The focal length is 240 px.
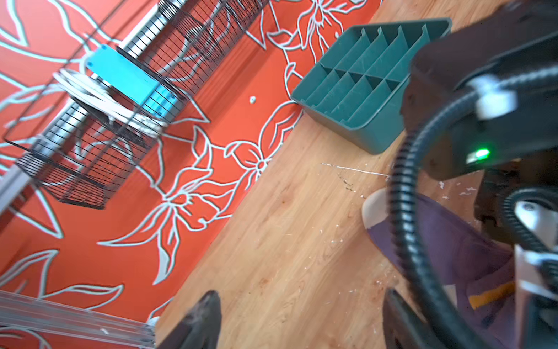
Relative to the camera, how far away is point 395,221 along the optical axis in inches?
3.08

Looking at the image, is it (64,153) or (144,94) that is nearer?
(144,94)

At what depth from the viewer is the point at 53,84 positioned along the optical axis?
0.452 meters

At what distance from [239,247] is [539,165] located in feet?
1.751

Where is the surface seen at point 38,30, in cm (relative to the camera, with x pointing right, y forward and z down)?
(-39.8, 42.6, -22.5)

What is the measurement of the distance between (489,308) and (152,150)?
63.4 cm

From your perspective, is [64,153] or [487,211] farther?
[64,153]

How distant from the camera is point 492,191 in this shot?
7.07 inches

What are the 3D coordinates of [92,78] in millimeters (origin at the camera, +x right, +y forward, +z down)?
(-326, 445, -160)

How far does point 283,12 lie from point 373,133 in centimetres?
44.3

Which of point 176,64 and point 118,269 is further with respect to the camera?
point 118,269

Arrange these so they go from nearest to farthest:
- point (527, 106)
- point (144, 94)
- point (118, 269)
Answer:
point (527, 106) < point (144, 94) < point (118, 269)

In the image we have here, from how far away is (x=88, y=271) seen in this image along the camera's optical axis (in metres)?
0.582

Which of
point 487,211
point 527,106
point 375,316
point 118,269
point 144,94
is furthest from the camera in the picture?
point 118,269

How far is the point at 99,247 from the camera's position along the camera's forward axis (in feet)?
1.903

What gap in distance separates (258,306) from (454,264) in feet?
1.074

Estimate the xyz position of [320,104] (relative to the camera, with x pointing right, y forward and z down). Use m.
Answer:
(0.094, 0.522, -0.146)

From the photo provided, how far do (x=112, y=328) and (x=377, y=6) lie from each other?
113.1 cm

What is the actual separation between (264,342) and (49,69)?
0.569 m

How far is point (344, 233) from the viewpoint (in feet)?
1.298

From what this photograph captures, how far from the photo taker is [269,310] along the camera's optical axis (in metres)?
0.426

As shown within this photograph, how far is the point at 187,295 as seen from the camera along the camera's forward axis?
0.625 m

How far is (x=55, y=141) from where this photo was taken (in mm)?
466
